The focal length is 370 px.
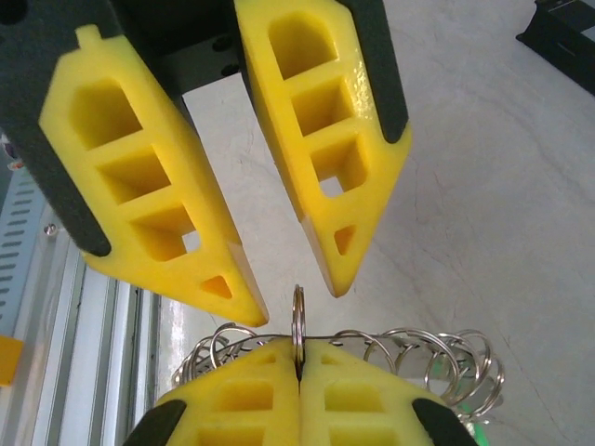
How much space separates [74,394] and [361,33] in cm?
30.2

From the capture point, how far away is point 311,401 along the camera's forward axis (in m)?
0.06

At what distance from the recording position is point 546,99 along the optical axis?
36.7cm

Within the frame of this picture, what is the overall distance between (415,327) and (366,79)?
23.7 centimetres

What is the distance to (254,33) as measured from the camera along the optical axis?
0.07 metres

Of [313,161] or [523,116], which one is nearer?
[313,161]

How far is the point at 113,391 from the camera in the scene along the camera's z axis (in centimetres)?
26.0

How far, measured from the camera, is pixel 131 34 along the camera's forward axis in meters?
0.07

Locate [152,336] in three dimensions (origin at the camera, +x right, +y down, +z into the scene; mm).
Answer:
(-108, 87, 279)

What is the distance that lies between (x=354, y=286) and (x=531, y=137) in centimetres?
23.0

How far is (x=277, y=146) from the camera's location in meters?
0.08

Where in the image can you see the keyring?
(297, 311)

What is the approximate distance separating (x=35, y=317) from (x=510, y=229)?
0.39 metres

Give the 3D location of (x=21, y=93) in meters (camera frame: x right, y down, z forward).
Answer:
(-0.047, -0.023, 0.063)

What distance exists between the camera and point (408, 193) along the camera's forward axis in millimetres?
325

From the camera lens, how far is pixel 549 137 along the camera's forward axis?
1.132 feet

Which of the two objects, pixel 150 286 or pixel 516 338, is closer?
pixel 150 286

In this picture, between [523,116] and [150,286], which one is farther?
[523,116]
